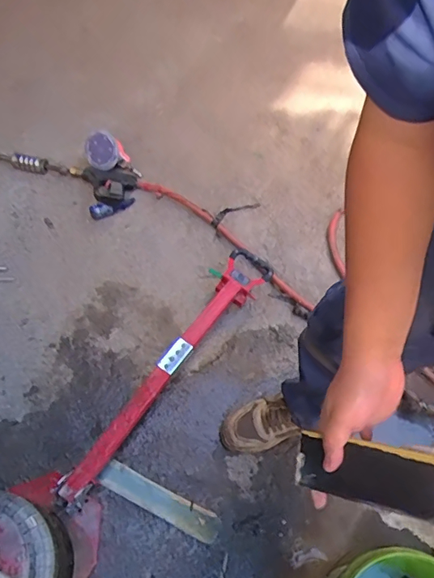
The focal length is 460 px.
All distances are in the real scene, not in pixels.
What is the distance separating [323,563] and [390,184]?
85.6cm

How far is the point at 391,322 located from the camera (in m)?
0.453

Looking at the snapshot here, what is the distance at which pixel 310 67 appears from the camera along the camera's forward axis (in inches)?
76.40

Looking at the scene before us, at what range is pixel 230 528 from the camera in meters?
0.952

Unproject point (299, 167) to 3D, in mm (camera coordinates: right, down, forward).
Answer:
(285, -418, 1563)

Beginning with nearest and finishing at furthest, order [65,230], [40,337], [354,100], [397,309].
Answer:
[397,309] → [40,337] → [65,230] → [354,100]

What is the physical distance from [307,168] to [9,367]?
1111 mm

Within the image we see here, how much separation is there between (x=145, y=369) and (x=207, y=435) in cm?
21.1

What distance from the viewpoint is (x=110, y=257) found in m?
1.222

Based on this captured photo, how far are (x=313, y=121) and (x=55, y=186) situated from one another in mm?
1031

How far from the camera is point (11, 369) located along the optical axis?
3.354ft

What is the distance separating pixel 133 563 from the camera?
884 mm

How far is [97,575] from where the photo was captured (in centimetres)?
86.2

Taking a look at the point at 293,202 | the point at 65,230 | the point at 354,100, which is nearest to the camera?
the point at 65,230

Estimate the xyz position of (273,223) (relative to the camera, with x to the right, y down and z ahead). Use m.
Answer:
(0.173, -0.201, 1.404)

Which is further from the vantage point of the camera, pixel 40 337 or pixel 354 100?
pixel 354 100

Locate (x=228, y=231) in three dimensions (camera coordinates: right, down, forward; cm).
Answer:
(3.5, -17.3, 135.8)

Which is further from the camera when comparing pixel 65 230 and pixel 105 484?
pixel 65 230

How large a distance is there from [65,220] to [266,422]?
743 millimetres

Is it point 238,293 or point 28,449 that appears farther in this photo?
point 238,293

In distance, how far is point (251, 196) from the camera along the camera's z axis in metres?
1.461

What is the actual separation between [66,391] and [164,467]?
0.908 feet

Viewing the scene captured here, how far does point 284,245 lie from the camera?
1361mm
